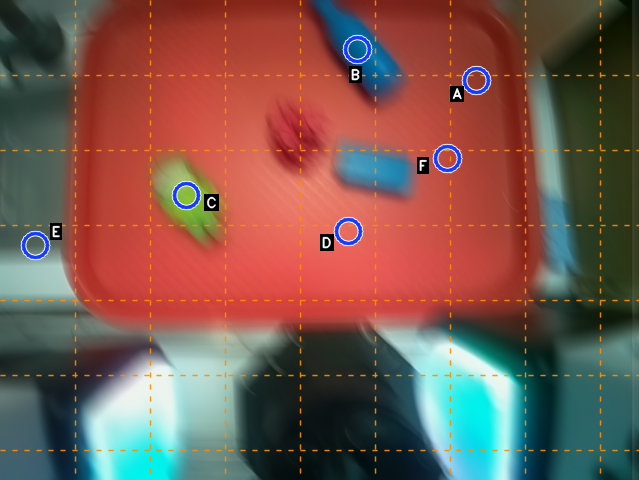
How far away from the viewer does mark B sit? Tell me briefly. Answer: Maybe 27.6 cm.
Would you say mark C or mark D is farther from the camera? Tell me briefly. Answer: Mark D is more distant.
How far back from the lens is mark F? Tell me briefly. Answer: Roughly 30.2 cm.
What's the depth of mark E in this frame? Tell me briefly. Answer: About 29.4 cm.
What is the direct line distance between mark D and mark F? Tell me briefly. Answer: Best guess: 11.6 cm.
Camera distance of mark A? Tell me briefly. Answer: I'd estimate 30.7 cm.
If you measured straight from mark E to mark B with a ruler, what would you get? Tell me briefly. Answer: Around 34.5 cm, point to point.
